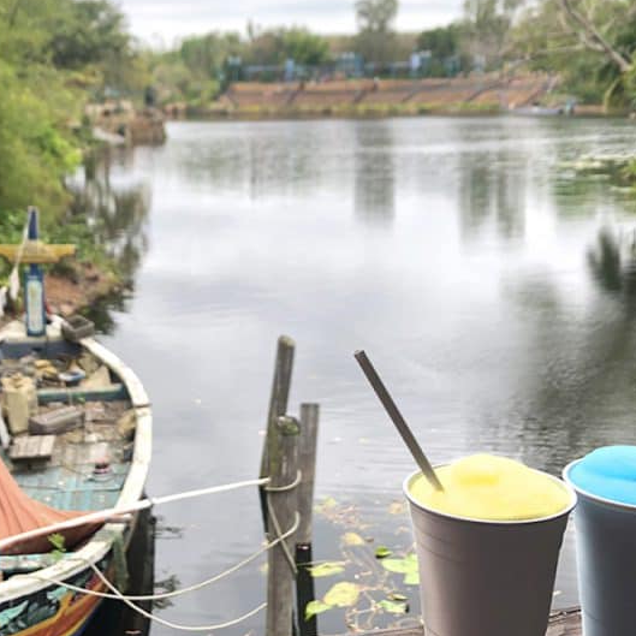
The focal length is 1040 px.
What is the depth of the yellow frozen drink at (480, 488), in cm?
75.3
